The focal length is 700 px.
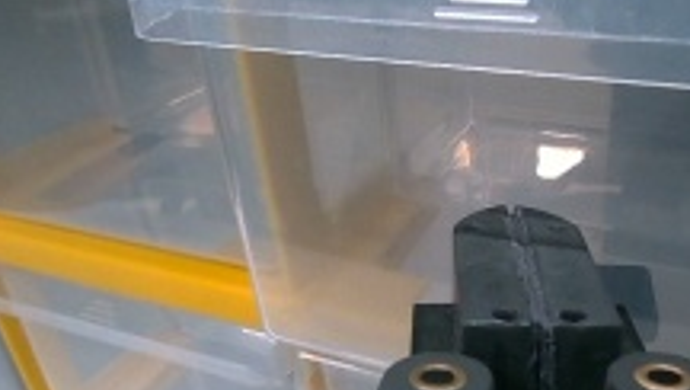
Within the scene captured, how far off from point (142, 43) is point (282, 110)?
0.042 meters

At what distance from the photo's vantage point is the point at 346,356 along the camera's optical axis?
16.0 cm

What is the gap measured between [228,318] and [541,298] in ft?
0.358

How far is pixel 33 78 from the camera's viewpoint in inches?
7.27

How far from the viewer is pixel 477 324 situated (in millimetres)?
82

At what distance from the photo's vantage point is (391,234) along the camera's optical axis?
152 mm

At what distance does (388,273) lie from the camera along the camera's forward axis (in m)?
0.156

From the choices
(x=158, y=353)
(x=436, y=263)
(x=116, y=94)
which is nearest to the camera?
(x=436, y=263)

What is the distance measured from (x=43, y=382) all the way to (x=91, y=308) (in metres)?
0.072

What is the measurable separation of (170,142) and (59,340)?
0.348 ft

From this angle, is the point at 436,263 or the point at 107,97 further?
the point at 107,97

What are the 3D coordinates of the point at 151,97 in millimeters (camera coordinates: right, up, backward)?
(-43, 22, -167)

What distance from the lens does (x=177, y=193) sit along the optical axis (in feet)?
0.586

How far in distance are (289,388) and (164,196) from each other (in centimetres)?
5.8

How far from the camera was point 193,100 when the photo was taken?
0.161 metres

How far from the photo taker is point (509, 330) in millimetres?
81

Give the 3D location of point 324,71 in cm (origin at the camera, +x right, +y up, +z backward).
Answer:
(-0.3, 2.2, -12.9)

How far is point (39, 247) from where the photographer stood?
0.209m

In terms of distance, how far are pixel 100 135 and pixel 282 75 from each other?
0.216ft

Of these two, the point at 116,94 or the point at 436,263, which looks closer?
the point at 436,263

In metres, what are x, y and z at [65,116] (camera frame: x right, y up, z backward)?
(-0.068, 0.019, -0.186)

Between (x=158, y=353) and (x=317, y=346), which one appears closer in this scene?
(x=317, y=346)

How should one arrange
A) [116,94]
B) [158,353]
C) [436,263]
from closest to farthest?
[436,263] → [116,94] → [158,353]
